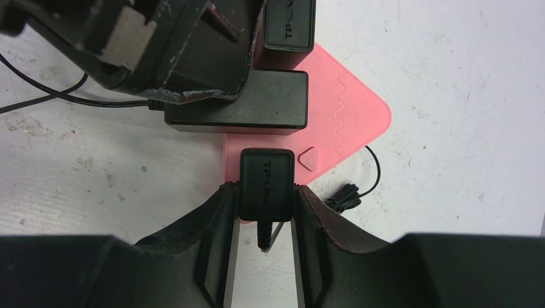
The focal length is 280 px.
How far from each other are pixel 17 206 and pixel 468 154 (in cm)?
43.3

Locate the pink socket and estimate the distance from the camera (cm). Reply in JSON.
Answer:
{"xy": [347, 110], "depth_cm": 18.8}

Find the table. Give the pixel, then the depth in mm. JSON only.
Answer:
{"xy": [463, 77], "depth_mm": 334}

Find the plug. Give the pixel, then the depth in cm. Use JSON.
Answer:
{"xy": [266, 179], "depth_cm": 13.1}

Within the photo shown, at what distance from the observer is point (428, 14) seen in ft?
0.993

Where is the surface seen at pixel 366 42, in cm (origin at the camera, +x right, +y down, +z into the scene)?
(9.2, -10.6, 26.4)

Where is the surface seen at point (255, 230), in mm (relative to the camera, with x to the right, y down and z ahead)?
(-12, 61, 219)

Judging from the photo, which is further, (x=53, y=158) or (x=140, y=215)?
(x=140, y=215)

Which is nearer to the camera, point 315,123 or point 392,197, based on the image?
point 315,123

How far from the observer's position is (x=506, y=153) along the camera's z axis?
38.2 cm

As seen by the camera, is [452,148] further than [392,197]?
Yes

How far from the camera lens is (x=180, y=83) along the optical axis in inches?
3.01

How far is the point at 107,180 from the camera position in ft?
0.570

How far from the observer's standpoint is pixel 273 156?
132 mm

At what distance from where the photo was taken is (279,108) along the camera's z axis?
139mm

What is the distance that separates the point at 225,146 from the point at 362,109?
0.312 feet

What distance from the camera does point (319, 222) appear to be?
0.289 feet

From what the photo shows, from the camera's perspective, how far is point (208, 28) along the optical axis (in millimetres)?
80

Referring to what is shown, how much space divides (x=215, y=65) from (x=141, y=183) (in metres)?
0.120

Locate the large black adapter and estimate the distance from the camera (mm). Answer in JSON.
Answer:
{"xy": [257, 102], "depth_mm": 136}

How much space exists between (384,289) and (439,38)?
35.9cm
